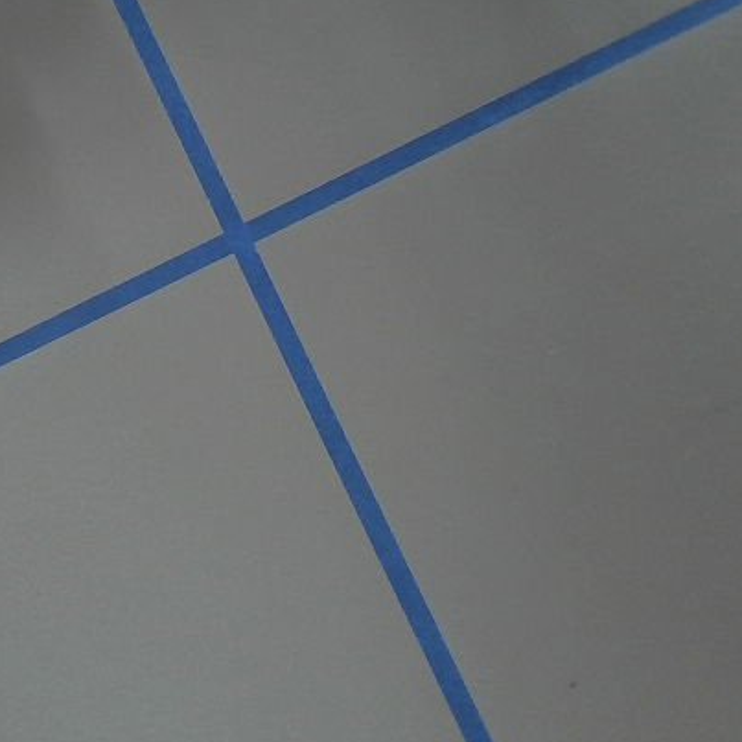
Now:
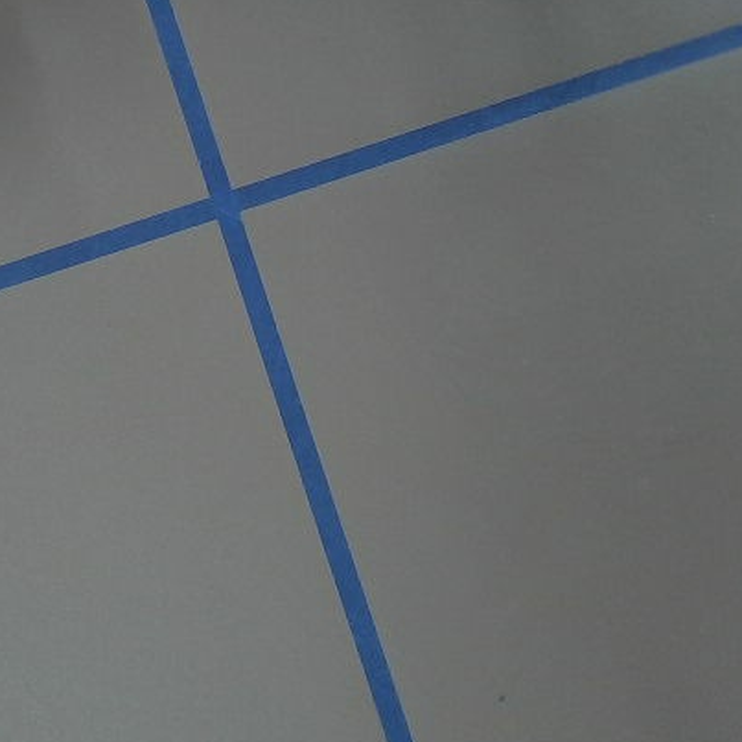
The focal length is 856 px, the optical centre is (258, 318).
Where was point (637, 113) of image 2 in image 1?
[631, 91]
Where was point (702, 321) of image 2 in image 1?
[724, 288]
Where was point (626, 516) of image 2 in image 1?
[674, 491]
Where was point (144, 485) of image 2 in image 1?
[197, 516]
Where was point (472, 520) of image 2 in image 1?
[520, 512]
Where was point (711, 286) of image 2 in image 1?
[729, 252]
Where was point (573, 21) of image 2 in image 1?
[554, 11]
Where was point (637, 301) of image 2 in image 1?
[656, 276]
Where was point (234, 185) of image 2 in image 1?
[246, 218]
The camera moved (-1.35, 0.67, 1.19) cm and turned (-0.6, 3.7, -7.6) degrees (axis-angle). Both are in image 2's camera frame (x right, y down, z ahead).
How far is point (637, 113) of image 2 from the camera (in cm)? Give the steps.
Match in image 1: (631, 91)
Lens distortion: small
With the camera's turn undone = (631, 91) rotated by (0.6, -3.7, 7.6) degrees = (594, 134)
Disparity in x = 594 - 637 = -43 px
Pixels from centre = 594 - 258 = 336 px
Depth = (focal length · move right - pixels from centre · move ahead) / disparity = (856 · (-1.35) - 336 · 1.19) / (-43) = (-1155.6 - 399.84) / (-43) = -1555.44 / (-43) = 36.2 cm
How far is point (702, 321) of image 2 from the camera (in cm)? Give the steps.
Match in image 1: (724, 288)
Lens distortion: small
With the camera's turn undone = (724, 288) rotated by (0.6, -3.7, 7.6) degrees = (655, 336)
Disparity in x = 655 - 702 = -47 px
Pixels from centre = 655 - 258 = 397 px
Depth = (focal length · move right - pixels from centre · move ahead) / disparity = (856 · (-1.35) - 397 · 1.19) / (-47) = (-1155.6 - 472.43) / (-47) = -1628.03 / (-47) = 34.6 cm
